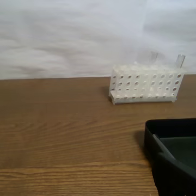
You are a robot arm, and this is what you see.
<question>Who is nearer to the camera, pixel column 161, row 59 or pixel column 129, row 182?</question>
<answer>pixel column 129, row 182</answer>
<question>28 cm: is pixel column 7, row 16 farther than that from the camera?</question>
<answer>yep</answer>
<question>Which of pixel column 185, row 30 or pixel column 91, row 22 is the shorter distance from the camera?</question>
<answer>pixel column 91, row 22</answer>
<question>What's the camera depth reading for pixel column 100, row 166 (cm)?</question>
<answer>30.7</answer>
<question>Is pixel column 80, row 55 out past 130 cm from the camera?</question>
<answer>nope</answer>
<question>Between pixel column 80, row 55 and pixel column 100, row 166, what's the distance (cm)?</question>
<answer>40.3</answer>
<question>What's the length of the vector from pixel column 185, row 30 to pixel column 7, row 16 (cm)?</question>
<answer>58.2</answer>
